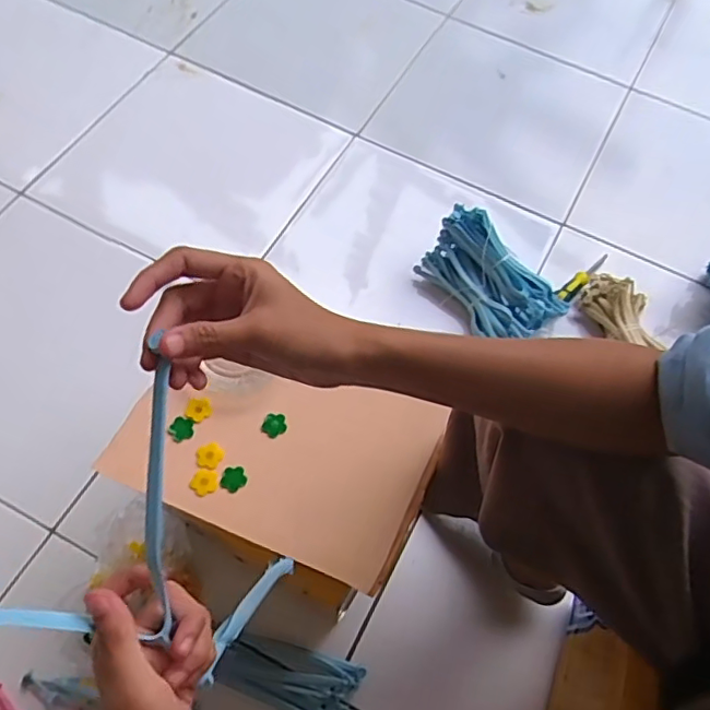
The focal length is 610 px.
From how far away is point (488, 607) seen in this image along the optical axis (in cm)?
72.6

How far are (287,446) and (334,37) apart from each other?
1106 millimetres

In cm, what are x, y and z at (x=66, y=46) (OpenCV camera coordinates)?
(-53.6, -57.3, 118.6)

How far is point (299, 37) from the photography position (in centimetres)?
139.0

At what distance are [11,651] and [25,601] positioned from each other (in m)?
0.057

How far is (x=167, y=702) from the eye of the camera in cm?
28.5

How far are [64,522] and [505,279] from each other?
660 mm

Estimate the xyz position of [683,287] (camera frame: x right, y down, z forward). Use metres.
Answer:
(0.532, -0.108, 0.970)

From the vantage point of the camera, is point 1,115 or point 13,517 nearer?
point 13,517

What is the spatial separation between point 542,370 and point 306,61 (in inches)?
51.98

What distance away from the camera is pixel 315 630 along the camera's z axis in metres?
0.720

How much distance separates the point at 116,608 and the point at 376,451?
30.6 cm

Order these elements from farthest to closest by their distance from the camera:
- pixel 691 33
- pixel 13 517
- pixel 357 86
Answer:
pixel 357 86 → pixel 691 33 → pixel 13 517

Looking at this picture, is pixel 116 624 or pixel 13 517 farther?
pixel 13 517

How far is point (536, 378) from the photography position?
0.363 meters

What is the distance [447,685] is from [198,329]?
0.582 metres

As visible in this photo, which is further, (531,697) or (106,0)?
(106,0)

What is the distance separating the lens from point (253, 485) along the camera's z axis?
0.557 meters

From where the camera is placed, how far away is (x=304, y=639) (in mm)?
715

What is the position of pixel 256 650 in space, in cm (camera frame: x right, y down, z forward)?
(-11.4, 34.2, 70.0)

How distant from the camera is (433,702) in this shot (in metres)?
0.688

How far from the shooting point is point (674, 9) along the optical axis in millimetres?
1155

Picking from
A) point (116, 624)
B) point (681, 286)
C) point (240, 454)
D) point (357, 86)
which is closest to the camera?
point (116, 624)
